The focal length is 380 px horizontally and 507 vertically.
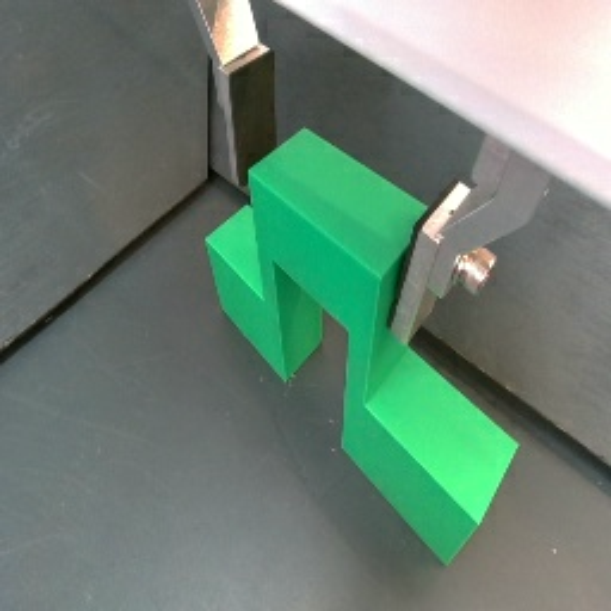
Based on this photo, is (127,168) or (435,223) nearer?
(435,223)

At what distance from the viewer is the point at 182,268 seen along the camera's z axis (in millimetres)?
259

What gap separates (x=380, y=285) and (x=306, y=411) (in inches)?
3.82

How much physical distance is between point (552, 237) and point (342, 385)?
119 mm

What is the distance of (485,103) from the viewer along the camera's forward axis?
0.066 metres

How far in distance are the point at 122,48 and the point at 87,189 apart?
82mm

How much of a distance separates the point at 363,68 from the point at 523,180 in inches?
6.97

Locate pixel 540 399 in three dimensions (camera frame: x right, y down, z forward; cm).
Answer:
(12.0, 3.4, 18.3)

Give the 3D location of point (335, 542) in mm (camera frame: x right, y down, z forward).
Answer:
(17, 80, 169)

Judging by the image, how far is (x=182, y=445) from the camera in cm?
19.5

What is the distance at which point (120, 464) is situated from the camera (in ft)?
0.628

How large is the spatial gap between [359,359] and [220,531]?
0.091m

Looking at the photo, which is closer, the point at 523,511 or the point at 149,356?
the point at 523,511

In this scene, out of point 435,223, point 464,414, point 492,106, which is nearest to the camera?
point 492,106

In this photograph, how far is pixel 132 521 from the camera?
0.581 feet

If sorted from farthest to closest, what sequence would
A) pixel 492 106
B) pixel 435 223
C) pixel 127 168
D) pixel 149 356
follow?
1. pixel 127 168
2. pixel 149 356
3. pixel 435 223
4. pixel 492 106

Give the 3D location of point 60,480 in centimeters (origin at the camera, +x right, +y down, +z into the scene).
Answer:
(-12.1, 6.6, 18.8)

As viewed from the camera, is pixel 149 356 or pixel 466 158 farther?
pixel 149 356

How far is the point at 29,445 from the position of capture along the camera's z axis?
19.9 cm

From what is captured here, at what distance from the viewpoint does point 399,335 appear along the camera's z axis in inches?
5.29

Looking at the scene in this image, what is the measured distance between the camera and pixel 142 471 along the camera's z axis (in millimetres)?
189

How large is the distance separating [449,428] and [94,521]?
6.56 inches

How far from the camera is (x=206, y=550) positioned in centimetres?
16.9
